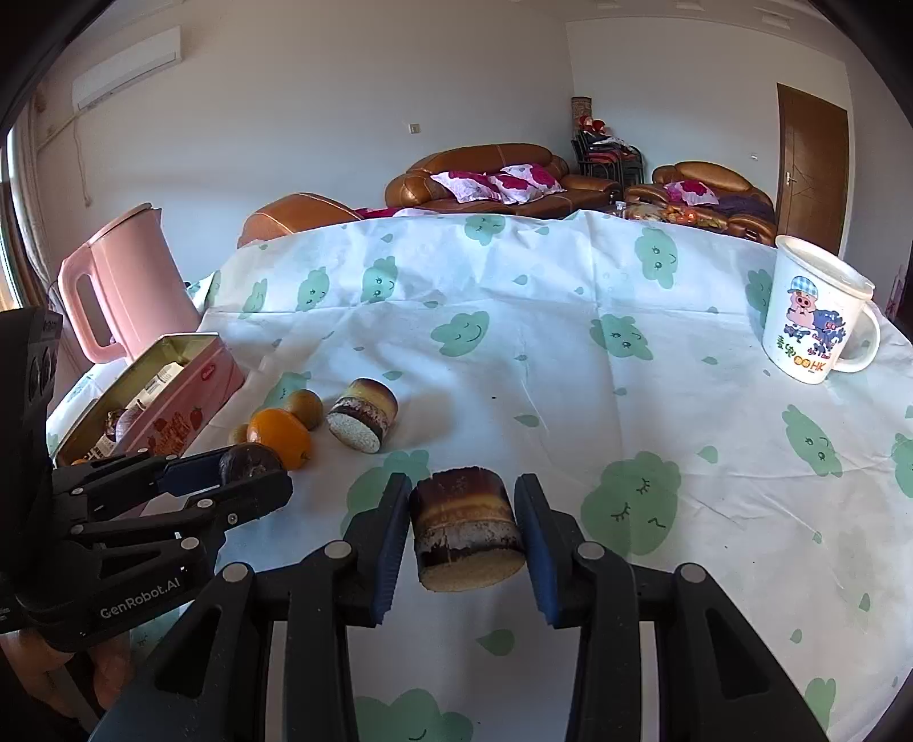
the brown layered cake roll near (464,528) how wide
[centimeters] No need to be exact. Answer in JSON. -> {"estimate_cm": 3}
what is distance of the brown layered cake roll near (464,528) to the camera
[centimeters] No need to be exact. Answer in JSON. -> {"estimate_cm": 9}
